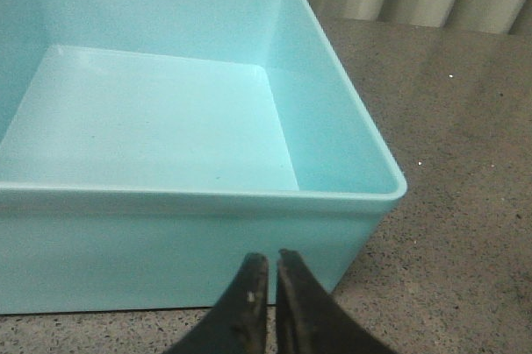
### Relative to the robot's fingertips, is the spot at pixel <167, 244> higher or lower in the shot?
higher

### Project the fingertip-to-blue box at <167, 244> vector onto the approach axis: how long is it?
about 7.8 cm

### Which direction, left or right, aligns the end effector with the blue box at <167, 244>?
left

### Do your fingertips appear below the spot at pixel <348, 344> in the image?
no

